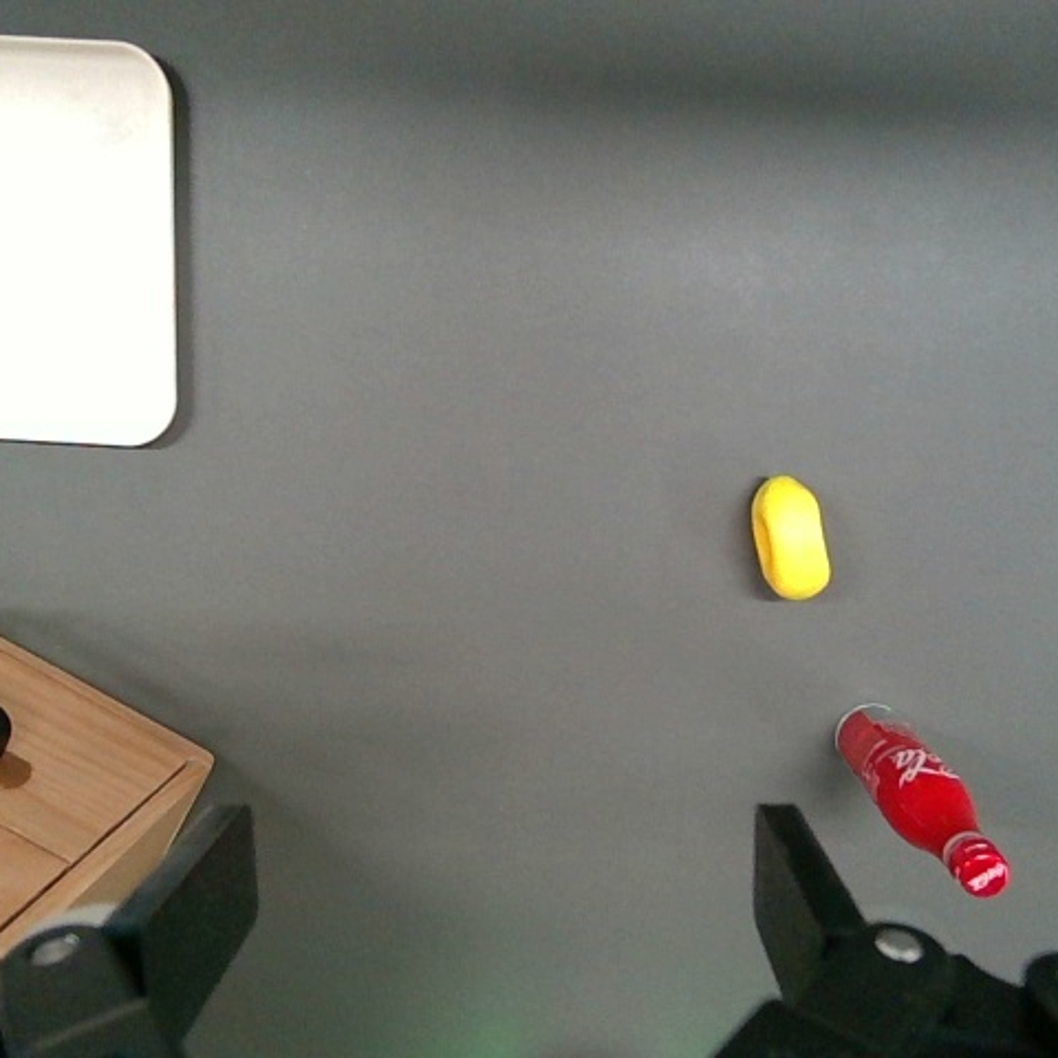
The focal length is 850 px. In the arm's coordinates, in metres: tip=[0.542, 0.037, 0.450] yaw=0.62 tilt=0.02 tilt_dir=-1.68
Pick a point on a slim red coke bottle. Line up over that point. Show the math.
Slim red coke bottle: pixel (922, 799)
Going straight down, the gripper lands at: (547, 512)
Error right in the image ≈ 0.223 m
Error up in the image ≈ -0.161 m
Image right, in the arm's axes = (cos(yaw), sin(yaw)) = (cos(0.62), sin(0.62)) = (0.814, 0.581)
Image up, in the arm's axes = (-sin(yaw), cos(yaw)) = (-0.581, 0.814)
Move = error right × image right + error up × image up = 0.223 × (0.814, 0.581) + (-0.161) × (-0.581, 0.814) = (0.275, -0.001) m
Goal = tip + move = (0.542, 0.037) + (0.275, -0.001) = (0.817, 0.036) m
Distance to move = √(0.275² + (-0.001)²) = 0.275 m
Lined up before the move (within 0.02 m)? 0.275 ≥ 0.02, so no
